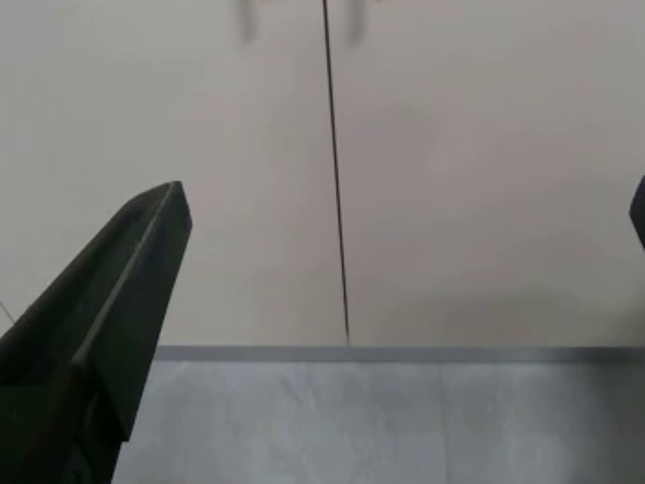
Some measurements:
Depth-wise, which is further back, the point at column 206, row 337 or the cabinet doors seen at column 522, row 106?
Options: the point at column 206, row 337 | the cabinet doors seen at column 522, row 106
the point at column 206, row 337
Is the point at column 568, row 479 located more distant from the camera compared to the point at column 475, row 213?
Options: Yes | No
Yes
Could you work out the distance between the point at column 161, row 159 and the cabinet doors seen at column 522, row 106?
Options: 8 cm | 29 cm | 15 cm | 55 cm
29 cm
